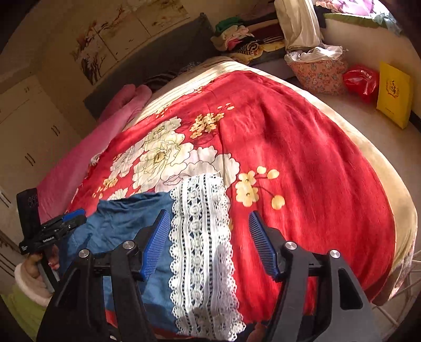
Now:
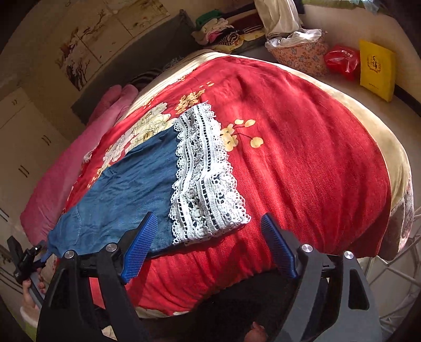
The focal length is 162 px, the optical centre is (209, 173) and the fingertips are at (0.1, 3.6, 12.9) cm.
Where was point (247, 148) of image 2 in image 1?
[268, 208]
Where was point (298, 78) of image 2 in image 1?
[327, 118]
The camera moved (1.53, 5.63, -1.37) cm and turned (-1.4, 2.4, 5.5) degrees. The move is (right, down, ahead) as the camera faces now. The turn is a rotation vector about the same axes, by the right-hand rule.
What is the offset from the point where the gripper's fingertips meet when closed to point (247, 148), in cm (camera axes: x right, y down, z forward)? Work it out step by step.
Same point in image 1: (268, 208)
Lens distortion: small
With the camera's turn undone = (268, 208) rotated by (1.4, -2.4, -5.5) degrees = (263, 198)
Shift in y = 198 − 148 = 50 px
Pixels from centre = 198 − 173 = 25 px
Depth = (focal length × move down − pixels from centre × move ahead) / shift = (162 × 5.63 − 25 × (-1.37)) / 50 = (912.06 − (-34.25)) / 50 = 946.31 / 50 = 18.9 cm
Right of the camera ≈ 4.7 cm
Down from the camera ≈ -3.0 cm
Offset = (right, down, depth) − fingertips = (4.7, -3.0, 18.9) − (0.1, 3.6, 12.9) = (4.6, -6.6, 6.0) cm
Would the fingertips close on that exact spot? no
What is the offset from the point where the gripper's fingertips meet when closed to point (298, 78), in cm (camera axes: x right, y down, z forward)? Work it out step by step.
Same point in image 1: (327, 118)
Lens distortion: too large to triangulate
Estimated depth ≈ 20.8 cm
Right of the camera ≈ 15.2 cm
Down from the camera ≈ -16.1 cm
Offset = (right, down, depth) − fingertips = (15.2, -16.1, 20.8) − (0.1, 3.6, 12.9) = (15.1, -19.7, 7.9) cm
Would the fingertips close on that exact spot? no
